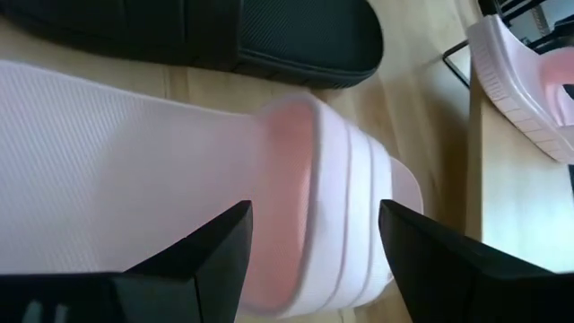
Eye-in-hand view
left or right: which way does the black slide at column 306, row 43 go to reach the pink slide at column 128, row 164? Left
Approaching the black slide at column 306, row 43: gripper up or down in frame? Up
